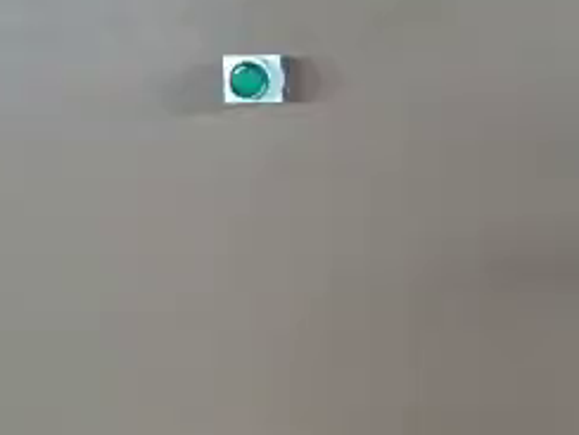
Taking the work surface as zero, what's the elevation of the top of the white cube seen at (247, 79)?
5.9 cm
